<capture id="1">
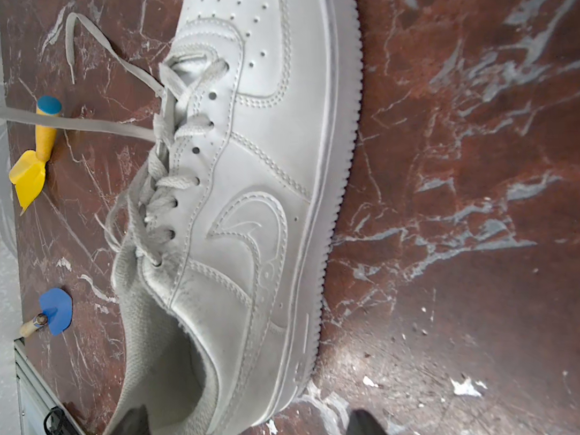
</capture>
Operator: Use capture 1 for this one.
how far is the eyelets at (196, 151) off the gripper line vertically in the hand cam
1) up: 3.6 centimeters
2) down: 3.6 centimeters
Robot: 1
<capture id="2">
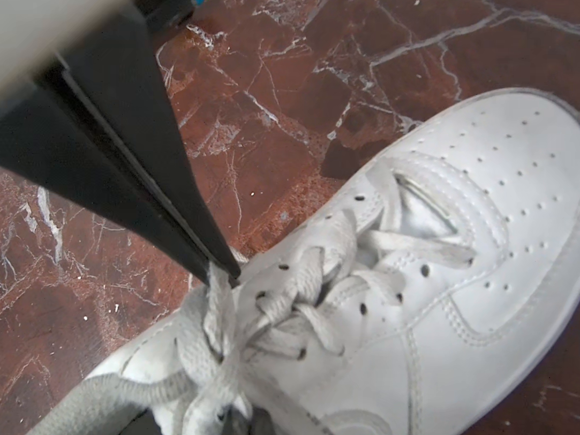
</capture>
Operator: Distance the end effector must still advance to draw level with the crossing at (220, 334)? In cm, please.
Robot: 1.0 centimeters
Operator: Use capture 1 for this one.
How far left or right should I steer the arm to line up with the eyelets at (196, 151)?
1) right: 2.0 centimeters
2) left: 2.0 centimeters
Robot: 2
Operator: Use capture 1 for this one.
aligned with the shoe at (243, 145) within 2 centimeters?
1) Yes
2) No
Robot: 2
